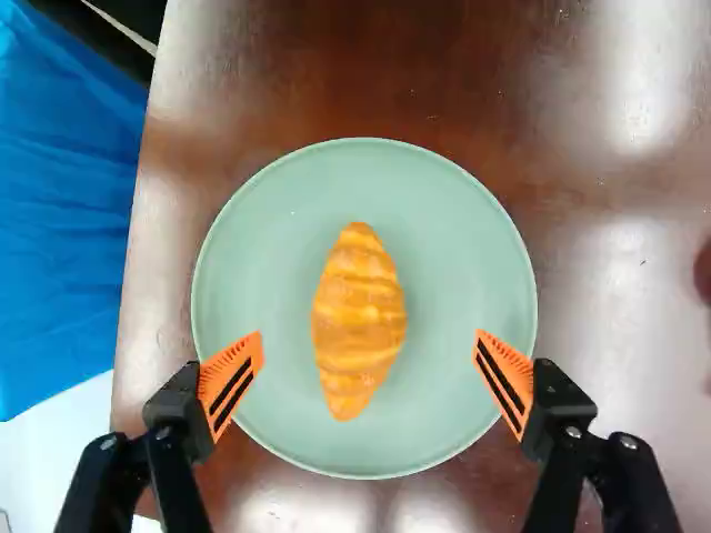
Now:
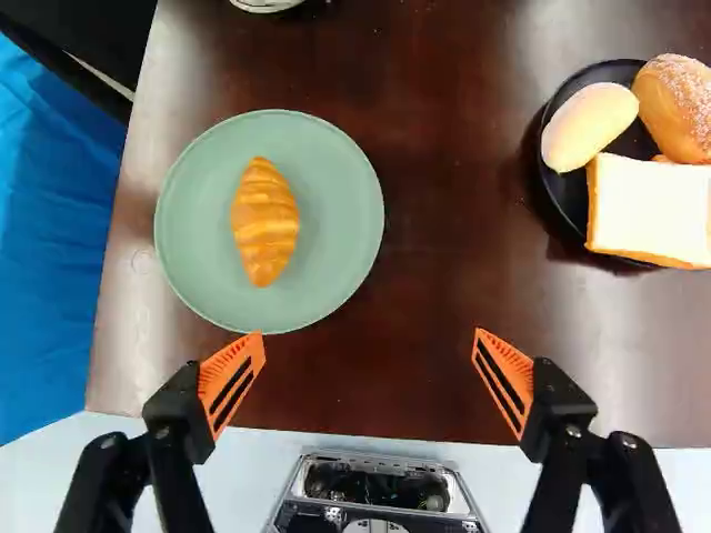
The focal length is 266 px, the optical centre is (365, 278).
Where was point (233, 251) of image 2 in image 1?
[301, 348]
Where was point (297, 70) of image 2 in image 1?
[424, 63]
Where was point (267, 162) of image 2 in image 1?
[371, 237]
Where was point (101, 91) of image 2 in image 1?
[107, 36]
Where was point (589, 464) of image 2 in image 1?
on the gripper
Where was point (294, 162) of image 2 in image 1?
[405, 230]
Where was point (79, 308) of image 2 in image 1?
[87, 278]
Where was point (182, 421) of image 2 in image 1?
on the gripper
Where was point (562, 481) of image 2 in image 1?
on the gripper
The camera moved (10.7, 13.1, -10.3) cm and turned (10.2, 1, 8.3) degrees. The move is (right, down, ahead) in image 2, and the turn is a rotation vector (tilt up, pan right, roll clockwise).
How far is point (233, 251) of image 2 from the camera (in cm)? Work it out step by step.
In image 1: (301, 348)
Lens distortion: small
Corrected for the turn = (301, 348) rotated by (-10.2, -1, -8.3) degrees = (307, 412)
Shift in y = 412 - 251 = 161 px
Pixels from centre = 412 - 278 = 134 px
Depth = (focal length · move down - pixels from centre · move ahead) / shift = (266 · 13.1 - 134 · (-10.3)) / 161 = (3484.6 - (-1380.2)) / 161 = 4864.8 / 161 = 30.2 cm
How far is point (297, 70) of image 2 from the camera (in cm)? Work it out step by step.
In image 1: (424, 63)
Lens distortion: small
Corrected for the turn = (424, 63) rotated by (-10.2, -1, -8.3) degrees = (388, 127)
Shift in x = 388 - 297 = 91 px
Pixels from centre = 388 - 365 = 23 px
Depth = (focal length · move right - pixels from centre · move ahead) / shift = (266 · 10.7 - 23 · (-10.3)) / 91 = (2846.2 - (-236.9)) / 91 = 3083.1 / 91 = 33.9 cm
